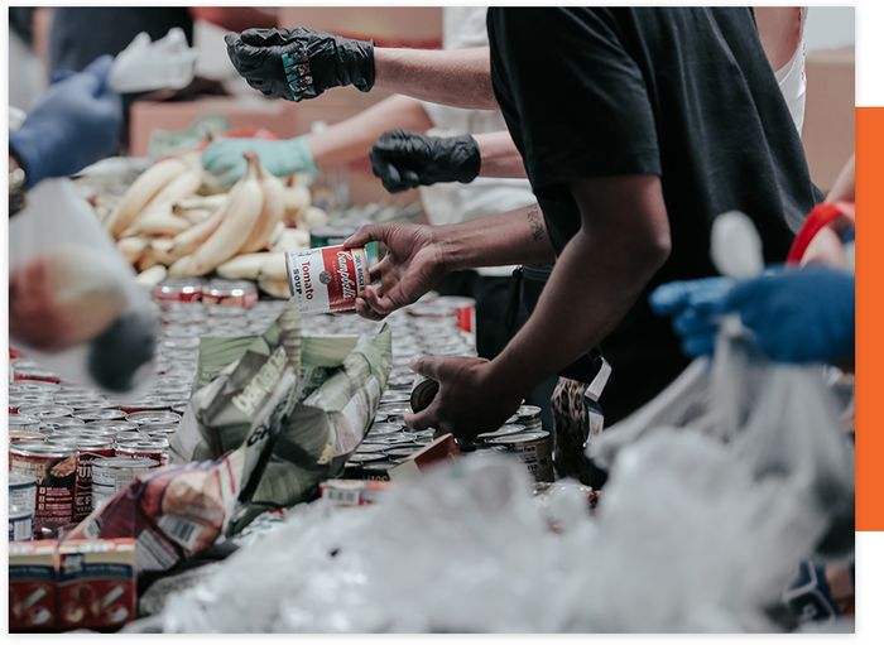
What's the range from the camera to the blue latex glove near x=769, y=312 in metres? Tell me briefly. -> The estimated depth of the blue latex glove near x=769, y=312 from the camera is 1.43 m.
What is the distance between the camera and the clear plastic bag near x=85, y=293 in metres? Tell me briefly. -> The distance between the lens and the clear plastic bag near x=85, y=293 is 1.68 m.
